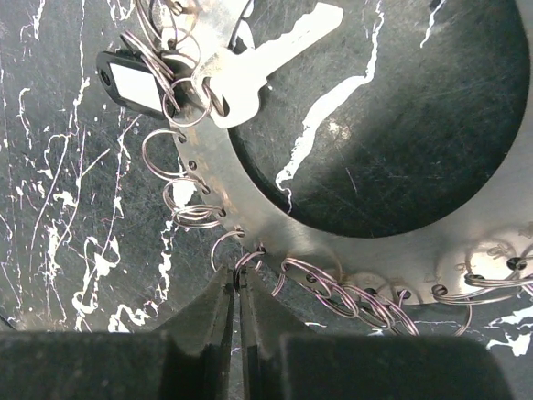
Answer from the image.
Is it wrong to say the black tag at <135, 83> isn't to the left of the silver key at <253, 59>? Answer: yes
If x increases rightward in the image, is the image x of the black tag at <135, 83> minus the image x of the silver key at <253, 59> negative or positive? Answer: negative
